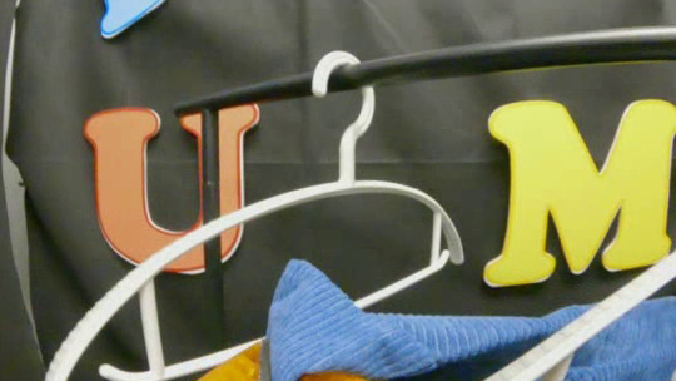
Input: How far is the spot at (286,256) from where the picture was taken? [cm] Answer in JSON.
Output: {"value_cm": 54.1}
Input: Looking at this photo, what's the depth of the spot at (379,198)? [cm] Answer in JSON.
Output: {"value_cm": 52.5}
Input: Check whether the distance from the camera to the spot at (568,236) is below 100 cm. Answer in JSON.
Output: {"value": true}
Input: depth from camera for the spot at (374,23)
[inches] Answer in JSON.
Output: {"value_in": 20.8}
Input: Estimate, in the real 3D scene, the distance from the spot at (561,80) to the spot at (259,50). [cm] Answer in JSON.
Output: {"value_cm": 45.0}
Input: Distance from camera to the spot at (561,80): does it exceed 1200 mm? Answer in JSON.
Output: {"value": false}
